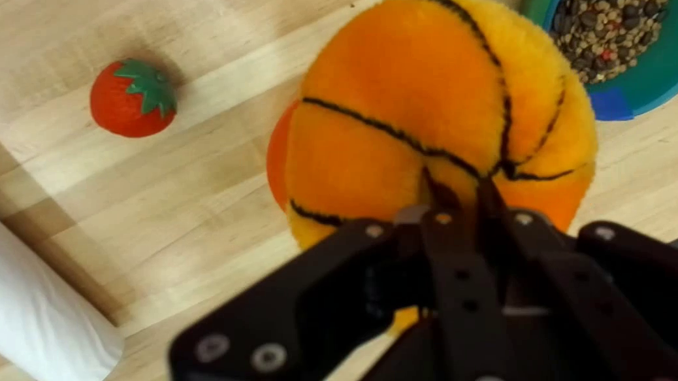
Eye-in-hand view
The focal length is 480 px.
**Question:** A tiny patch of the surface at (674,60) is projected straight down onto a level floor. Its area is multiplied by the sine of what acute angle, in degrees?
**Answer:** ~17 degrees

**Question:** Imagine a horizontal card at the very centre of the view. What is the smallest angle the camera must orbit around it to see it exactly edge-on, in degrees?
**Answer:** ~58 degrees

